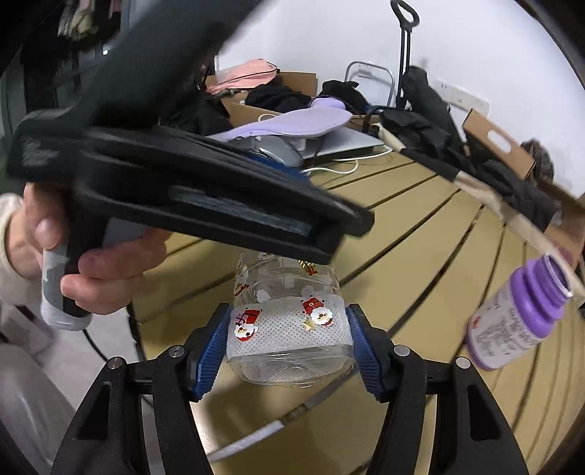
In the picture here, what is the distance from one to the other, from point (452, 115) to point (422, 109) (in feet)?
0.82

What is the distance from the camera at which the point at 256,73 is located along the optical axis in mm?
1021

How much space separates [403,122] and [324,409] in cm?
63.6

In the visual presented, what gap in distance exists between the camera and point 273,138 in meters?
0.25

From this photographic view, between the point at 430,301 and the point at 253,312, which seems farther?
the point at 430,301

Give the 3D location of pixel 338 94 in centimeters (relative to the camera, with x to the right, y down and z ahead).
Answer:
(16.1, -50.2, 59.8)

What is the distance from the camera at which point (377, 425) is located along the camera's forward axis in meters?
0.10

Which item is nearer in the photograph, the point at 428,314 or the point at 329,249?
the point at 329,249

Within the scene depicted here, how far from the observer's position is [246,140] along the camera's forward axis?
0.821 ft

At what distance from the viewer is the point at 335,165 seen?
0.34 meters

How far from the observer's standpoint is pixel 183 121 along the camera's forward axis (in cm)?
67.5

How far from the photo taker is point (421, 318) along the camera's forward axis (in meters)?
0.15

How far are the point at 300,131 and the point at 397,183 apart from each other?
17.0cm

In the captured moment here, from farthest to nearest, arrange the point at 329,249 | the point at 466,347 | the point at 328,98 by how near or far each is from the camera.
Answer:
the point at 328,98, the point at 466,347, the point at 329,249

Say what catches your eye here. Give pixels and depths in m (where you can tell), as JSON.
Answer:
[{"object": "slatted wooden table", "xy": [421, 234], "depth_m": 0.228}, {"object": "bottle", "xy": [519, 318]}]

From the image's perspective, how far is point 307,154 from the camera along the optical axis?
1.003 ft

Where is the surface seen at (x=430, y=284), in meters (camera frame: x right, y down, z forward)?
(0.133, 0.034, 0.180)

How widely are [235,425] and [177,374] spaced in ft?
0.24
